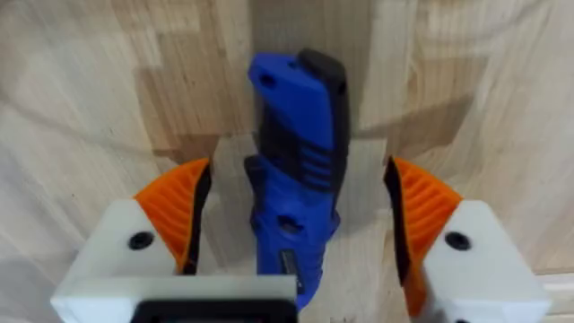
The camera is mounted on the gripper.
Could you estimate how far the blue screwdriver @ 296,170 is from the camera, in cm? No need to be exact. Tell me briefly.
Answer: The blue screwdriver @ 296,170 sits about 19 cm away.
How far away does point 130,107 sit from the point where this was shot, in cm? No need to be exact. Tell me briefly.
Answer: That's 18 cm.
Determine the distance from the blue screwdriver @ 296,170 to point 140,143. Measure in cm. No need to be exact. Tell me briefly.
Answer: Estimated: 10 cm.
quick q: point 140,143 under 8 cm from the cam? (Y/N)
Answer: N
